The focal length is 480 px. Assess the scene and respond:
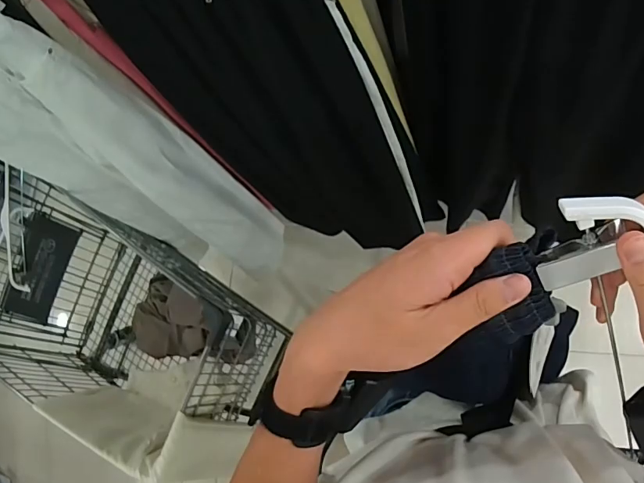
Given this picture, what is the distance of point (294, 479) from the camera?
316 mm

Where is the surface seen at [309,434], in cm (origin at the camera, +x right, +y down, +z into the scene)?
(-1.1, 12.7, 30.5)

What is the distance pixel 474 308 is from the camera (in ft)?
0.83

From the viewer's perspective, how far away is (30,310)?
1.05m

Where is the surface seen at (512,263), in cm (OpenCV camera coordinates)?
(10.4, 1.0, 25.1)

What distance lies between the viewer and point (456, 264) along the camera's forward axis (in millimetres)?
260

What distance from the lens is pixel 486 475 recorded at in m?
0.30

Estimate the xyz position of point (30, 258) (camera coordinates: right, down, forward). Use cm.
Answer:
(-72.5, 1.1, 103.3)

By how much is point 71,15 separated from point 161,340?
0.72 metres

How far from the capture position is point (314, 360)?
0.27 meters

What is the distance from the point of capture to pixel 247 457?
1.050ft

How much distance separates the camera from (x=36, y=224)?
1036 mm

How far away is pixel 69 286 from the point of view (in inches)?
45.08
